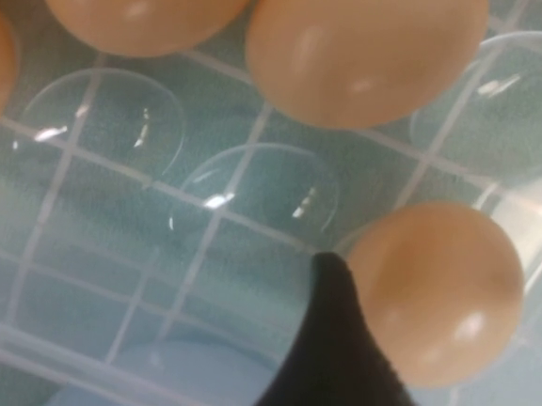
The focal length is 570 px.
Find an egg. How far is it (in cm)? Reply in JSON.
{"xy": [437, 269], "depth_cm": 13.0}
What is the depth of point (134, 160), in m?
0.168
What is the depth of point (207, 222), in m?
0.173
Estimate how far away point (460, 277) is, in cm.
12.9
